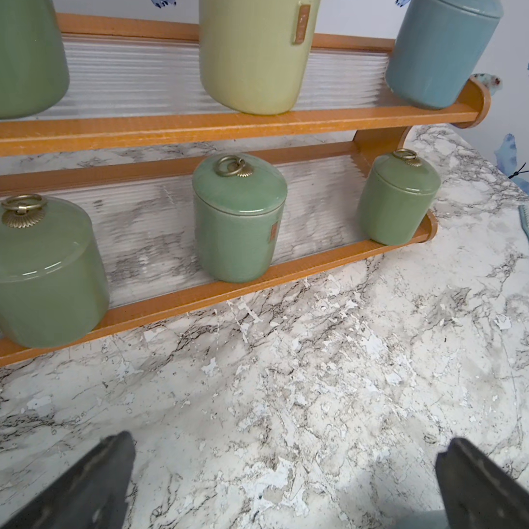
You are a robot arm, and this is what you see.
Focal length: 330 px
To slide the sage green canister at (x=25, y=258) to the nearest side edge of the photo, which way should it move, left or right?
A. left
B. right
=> A
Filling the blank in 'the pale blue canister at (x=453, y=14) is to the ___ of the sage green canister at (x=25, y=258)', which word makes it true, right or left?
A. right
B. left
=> A
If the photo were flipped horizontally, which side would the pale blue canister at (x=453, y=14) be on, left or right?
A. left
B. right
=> A
